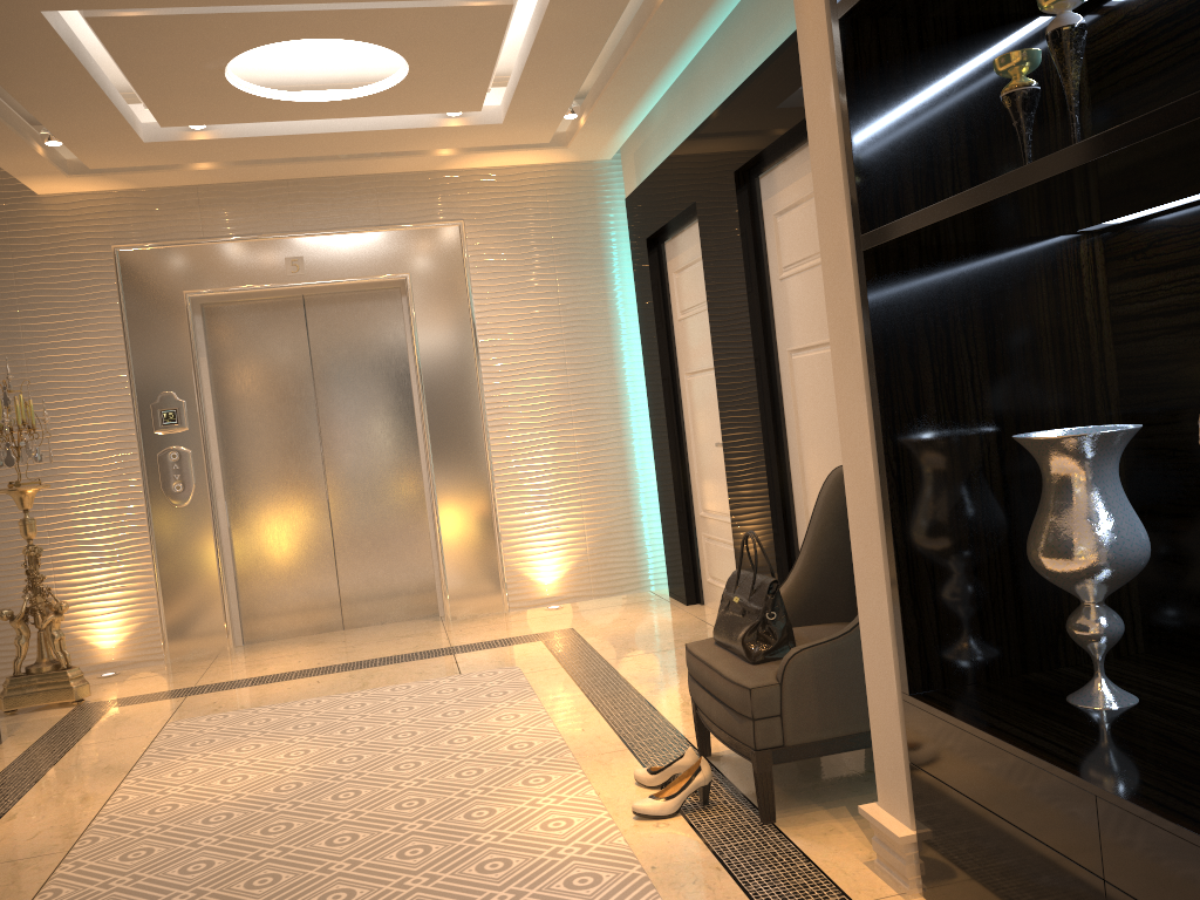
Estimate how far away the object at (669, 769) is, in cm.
303.0
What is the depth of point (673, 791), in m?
2.795
